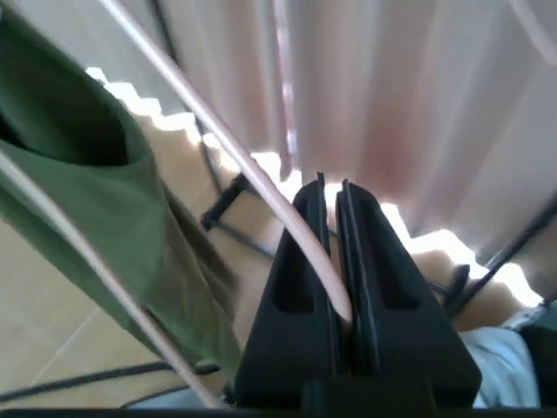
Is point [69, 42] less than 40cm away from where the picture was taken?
No.
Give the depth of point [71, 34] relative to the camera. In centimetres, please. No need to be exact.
Approximately 104cm.
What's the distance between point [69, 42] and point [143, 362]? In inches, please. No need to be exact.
Approximately 35in.
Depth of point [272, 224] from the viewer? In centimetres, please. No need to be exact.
Approximately 110cm.
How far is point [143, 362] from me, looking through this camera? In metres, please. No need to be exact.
Approximately 0.99m.
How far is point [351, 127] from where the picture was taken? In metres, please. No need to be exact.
Approximately 0.82m.
